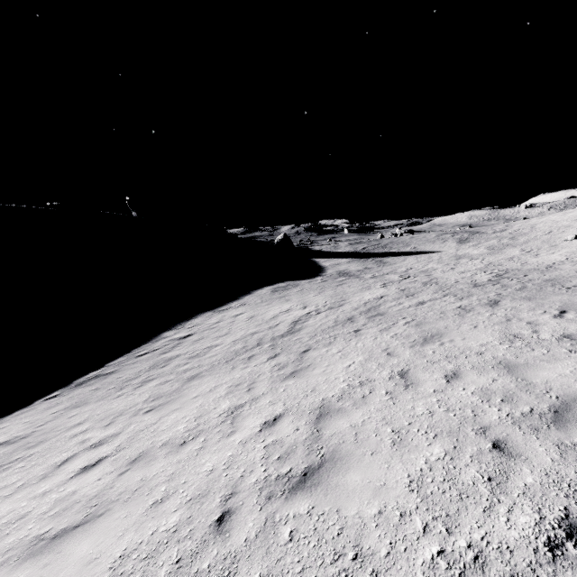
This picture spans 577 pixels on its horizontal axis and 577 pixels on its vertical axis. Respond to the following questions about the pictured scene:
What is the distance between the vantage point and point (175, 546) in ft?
13.0

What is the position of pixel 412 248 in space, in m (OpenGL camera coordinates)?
(17.97, 5.81, -41.81)

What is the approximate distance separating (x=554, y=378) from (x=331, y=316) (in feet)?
29.3

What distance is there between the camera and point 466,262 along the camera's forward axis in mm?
24719

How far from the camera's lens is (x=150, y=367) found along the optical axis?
12.6 metres

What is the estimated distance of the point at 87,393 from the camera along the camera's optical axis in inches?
439

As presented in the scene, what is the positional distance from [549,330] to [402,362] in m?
3.97

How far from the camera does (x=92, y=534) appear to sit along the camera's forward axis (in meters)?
4.54

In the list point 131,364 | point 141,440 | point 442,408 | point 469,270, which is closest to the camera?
point 442,408

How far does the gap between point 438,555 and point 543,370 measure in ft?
15.5

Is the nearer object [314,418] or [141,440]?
[314,418]

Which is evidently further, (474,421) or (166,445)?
(166,445)

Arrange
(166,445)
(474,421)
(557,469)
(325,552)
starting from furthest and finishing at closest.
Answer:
(166,445)
(474,421)
(557,469)
(325,552)

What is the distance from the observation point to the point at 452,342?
8.21 metres

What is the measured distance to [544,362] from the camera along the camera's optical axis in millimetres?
6129

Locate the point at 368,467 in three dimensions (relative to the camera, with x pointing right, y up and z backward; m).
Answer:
(1.23, -2.77, -4.46)

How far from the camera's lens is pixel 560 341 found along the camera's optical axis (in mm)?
6906

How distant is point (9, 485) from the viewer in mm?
6484

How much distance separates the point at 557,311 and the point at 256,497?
32.7 feet

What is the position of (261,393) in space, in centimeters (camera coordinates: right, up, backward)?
(-73, -289, -795)

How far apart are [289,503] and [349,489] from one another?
89 cm

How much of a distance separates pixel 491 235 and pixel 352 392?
40.6m

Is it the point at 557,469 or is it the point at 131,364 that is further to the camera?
the point at 131,364
